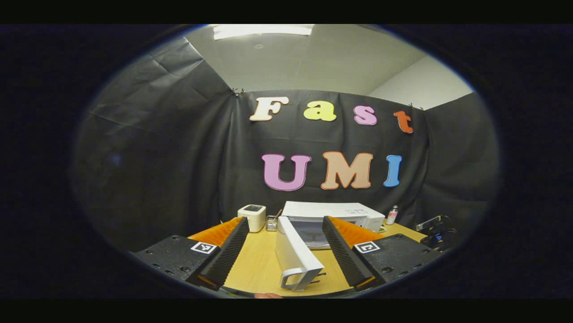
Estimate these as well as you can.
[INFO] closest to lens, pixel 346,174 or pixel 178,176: pixel 178,176
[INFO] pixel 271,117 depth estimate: 837 mm
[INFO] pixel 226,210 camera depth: 815 mm
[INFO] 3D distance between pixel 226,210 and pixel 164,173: 473 mm
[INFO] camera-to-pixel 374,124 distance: 777 mm
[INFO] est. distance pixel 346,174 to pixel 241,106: 827 mm
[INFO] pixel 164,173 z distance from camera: 496 mm
